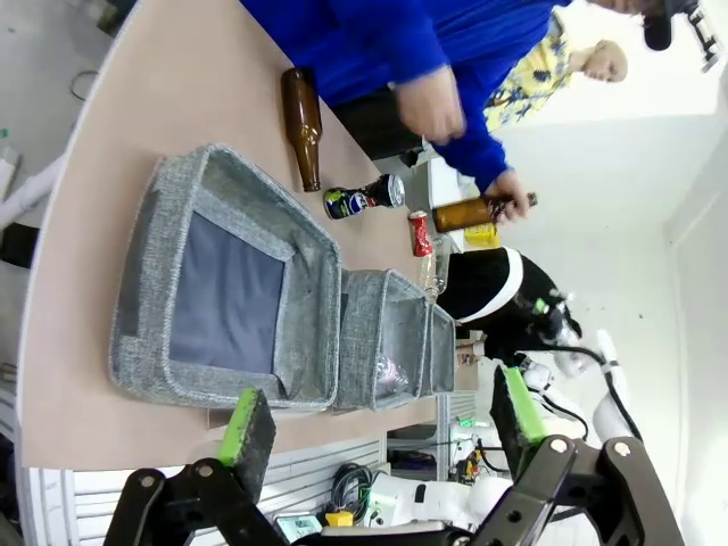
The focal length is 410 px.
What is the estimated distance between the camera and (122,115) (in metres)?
0.318

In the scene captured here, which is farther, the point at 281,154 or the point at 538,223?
the point at 538,223

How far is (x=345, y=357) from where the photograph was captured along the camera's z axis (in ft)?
1.947

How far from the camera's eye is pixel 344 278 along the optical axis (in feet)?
2.076

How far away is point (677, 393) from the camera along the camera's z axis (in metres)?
2.690

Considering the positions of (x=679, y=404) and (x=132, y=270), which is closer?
(x=132, y=270)

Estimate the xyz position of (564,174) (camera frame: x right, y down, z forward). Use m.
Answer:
(1.328, -0.692, 2.452)

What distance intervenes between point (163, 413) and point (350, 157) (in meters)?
0.614

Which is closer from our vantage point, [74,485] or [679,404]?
[74,485]

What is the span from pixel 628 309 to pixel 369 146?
292.6 cm

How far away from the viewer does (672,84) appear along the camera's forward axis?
1475 mm

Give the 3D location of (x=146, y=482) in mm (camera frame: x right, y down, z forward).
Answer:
(-55, 52, 86)

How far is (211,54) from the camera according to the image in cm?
43.1

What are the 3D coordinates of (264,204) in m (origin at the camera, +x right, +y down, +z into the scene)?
(-0.114, -0.086, 0.456)

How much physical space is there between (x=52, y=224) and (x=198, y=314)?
0.610 feet

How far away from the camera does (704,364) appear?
7.828ft

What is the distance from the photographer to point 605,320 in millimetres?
3119

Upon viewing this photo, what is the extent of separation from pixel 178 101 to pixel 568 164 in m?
2.521

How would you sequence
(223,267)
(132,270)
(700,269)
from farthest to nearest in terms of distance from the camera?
1. (700,269)
2. (223,267)
3. (132,270)

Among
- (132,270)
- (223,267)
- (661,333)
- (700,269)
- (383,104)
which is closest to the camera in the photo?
(132,270)

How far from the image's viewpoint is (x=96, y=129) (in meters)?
0.291

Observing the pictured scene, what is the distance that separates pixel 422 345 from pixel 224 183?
556mm

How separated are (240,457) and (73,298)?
0.258 meters
